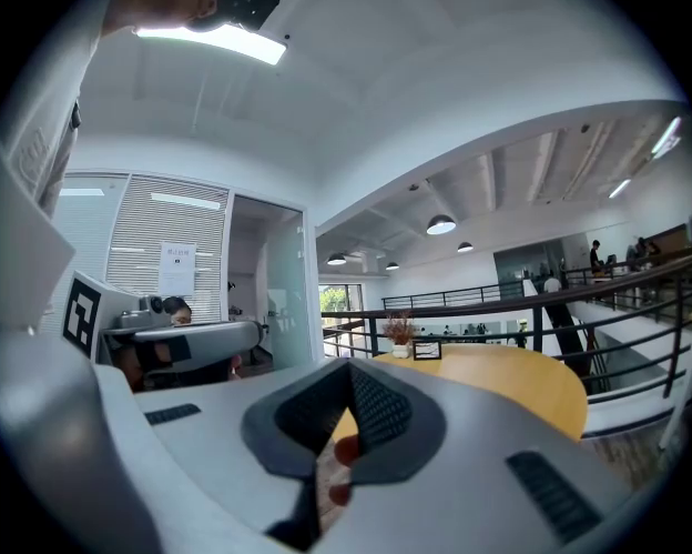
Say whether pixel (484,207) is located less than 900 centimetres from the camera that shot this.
yep

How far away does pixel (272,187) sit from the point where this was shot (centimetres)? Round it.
about 174 centimetres

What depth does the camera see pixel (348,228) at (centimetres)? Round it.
about 493 centimetres

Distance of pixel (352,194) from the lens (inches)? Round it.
about 66 inches

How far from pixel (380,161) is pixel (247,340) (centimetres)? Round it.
about 180 centimetres

